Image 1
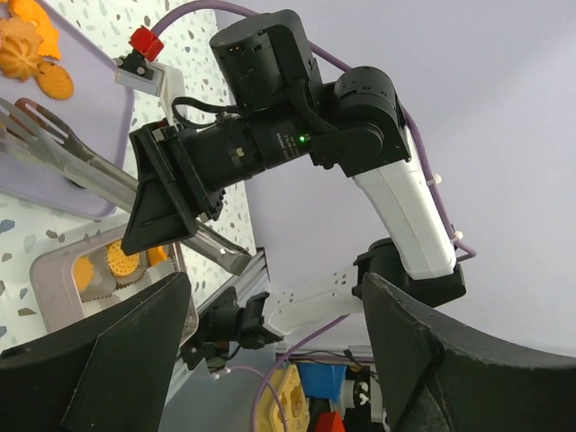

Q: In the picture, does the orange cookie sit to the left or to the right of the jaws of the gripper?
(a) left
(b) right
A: (a) left
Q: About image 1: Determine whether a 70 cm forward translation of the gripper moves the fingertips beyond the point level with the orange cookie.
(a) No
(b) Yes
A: (b) Yes
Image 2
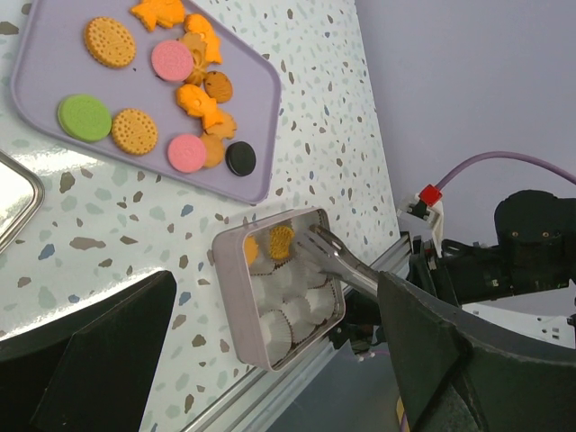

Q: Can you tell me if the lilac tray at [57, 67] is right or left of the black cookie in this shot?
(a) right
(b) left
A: (b) left
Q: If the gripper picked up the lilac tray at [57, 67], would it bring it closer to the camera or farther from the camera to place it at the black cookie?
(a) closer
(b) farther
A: (b) farther
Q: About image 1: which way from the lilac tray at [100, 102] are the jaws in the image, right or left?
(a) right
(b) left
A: (a) right
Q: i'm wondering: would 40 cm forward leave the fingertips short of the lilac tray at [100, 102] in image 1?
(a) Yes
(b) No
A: (b) No
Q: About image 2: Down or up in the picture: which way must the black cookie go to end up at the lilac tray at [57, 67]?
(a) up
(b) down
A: (a) up
